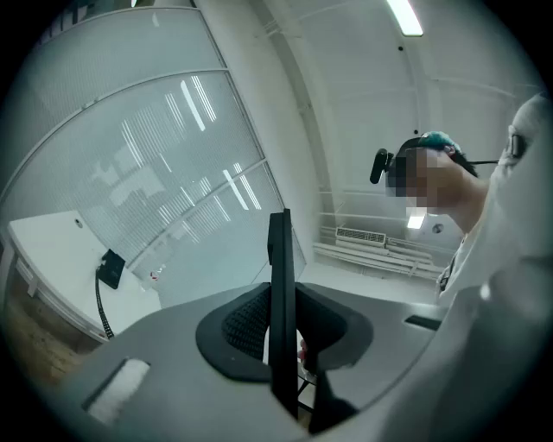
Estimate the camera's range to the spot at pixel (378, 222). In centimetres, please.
215.9 cm

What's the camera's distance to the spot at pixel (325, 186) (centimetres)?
247.0 cm

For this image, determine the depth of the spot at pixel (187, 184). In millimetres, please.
884 mm

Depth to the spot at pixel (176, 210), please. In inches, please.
33.2 in

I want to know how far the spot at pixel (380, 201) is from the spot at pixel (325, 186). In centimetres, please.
107.7 cm

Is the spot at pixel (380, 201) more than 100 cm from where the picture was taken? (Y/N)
Y

